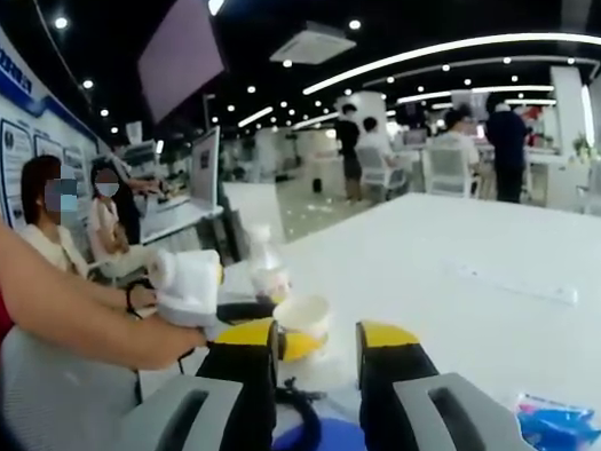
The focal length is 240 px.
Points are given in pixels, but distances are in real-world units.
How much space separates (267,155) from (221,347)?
206.61 inches

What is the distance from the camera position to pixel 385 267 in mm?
509

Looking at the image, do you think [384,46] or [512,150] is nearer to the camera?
[512,150]

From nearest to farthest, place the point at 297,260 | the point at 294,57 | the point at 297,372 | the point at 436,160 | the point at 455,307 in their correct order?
the point at 297,372 < the point at 455,307 < the point at 297,260 < the point at 436,160 < the point at 294,57

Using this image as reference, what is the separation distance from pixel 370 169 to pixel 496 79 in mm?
4410

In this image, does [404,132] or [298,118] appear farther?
[298,118]

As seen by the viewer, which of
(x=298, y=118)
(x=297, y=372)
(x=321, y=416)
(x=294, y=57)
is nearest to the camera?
(x=321, y=416)

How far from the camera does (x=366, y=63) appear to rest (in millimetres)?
3661

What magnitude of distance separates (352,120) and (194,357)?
3617 millimetres

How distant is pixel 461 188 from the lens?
210.0 cm

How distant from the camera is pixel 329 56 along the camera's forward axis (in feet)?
10.11

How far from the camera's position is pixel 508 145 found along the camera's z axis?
1.67 m

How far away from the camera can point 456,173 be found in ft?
6.98

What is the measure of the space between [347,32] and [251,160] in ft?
10.70

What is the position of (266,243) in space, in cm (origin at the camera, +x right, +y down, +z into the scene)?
(-4.8, 2.5, 33.8)

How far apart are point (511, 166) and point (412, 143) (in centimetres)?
174.7

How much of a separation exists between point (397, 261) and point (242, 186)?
2.26 m

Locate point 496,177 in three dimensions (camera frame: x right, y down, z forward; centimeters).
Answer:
(211.3, -49.9, 197.2)

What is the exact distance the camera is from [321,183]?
203.32 inches

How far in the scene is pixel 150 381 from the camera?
0.870ft

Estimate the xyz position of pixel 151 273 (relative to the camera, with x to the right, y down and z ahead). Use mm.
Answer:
(-146, 47, 203)

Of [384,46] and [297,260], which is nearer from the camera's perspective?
[297,260]

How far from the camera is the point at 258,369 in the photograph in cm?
7.1
